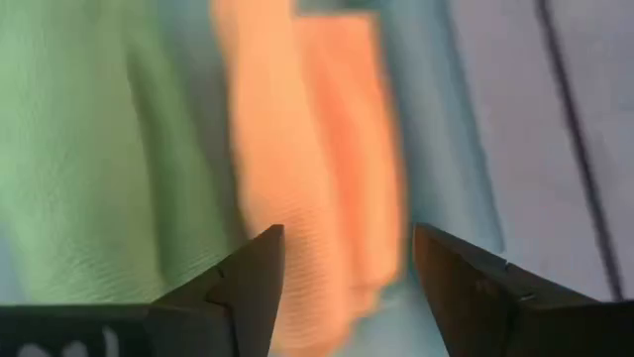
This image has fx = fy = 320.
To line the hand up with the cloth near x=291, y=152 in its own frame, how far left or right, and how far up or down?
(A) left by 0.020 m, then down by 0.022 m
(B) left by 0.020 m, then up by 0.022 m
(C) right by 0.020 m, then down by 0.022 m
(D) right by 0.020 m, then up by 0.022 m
(B)
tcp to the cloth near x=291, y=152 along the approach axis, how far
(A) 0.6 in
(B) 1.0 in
(B)
